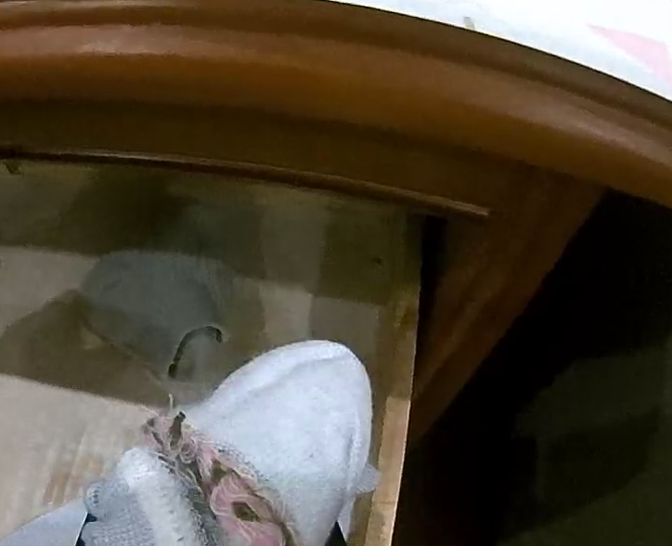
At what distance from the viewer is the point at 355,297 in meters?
0.320

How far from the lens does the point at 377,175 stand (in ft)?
0.582

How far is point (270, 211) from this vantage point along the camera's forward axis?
0.347m

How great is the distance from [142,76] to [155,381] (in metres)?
0.204

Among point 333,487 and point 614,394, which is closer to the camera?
point 333,487

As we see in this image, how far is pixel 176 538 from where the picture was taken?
7.9 cm

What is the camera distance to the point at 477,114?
0.111m

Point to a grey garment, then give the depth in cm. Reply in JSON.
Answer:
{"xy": [148, 302], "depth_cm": 26.4}

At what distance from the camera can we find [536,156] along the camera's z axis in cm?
11.7

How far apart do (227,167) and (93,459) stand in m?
0.170

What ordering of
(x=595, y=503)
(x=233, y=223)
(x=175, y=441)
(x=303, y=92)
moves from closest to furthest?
(x=175, y=441) < (x=303, y=92) < (x=595, y=503) < (x=233, y=223)

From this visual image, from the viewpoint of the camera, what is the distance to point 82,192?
0.343 metres

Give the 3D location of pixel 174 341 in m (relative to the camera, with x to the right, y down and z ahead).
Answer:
(-0.075, 0.031, 0.257)

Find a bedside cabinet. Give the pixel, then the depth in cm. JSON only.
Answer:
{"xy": [121, 51], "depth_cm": 10.9}

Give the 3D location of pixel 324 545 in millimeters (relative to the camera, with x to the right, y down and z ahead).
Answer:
(-1, 47, 91)

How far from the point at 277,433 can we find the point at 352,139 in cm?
9.8

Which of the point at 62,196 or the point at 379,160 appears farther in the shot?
the point at 62,196

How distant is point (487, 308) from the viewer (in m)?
0.225

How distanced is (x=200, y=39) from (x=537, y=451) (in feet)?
1.150
